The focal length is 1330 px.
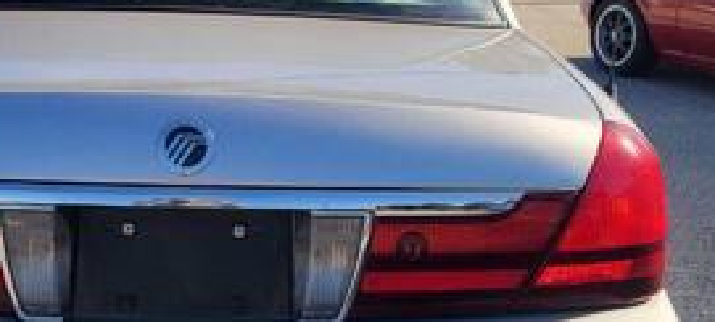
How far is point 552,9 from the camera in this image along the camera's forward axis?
14767 mm

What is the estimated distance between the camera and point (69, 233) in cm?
217

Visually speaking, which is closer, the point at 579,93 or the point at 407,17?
the point at 579,93

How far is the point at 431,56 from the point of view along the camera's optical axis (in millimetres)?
2742

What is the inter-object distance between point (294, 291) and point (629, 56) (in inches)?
313

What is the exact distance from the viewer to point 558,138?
2.37 m

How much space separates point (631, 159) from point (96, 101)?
967mm

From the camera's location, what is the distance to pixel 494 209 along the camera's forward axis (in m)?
2.30

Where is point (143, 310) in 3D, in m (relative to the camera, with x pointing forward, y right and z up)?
(2.23, -0.36, -0.25)

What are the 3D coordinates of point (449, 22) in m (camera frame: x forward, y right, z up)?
(3.19, 0.22, 0.33)

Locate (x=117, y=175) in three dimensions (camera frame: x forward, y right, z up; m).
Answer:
(2.11, -0.39, -0.02)

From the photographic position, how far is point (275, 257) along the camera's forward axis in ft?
7.28

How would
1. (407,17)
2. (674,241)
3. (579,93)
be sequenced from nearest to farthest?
(579,93) < (407,17) < (674,241)

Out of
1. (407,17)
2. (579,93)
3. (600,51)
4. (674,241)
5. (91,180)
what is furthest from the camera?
(600,51)

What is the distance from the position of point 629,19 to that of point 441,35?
282 inches

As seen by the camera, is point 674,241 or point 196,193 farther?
point 674,241

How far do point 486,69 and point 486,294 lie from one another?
54cm

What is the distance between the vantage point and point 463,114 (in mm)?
2322

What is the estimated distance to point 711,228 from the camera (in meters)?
5.89

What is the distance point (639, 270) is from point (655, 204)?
0.12 meters

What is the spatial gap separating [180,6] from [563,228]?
3.76 ft

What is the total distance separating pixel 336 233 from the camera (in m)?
2.23
